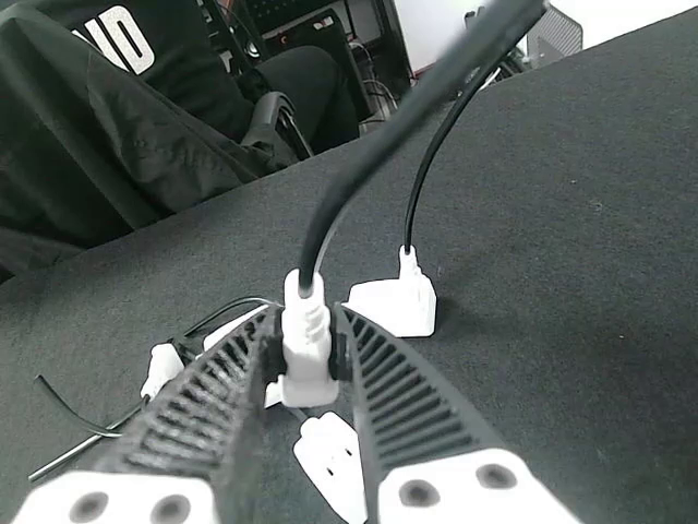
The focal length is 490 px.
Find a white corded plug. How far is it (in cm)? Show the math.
Position in the image: (400, 305)
Edges: (382, 280), (427, 336)
Size in pixels = sqrt((427 - 382)^2 + (336 - 280)^2) = 72 px
Real size: about 4.0 cm
Depth = focal length * real size / size in pixels = 490 * 4.0 / 72 = 27.2 cm
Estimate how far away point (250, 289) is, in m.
0.360
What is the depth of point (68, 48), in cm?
38.6
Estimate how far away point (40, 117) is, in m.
0.399
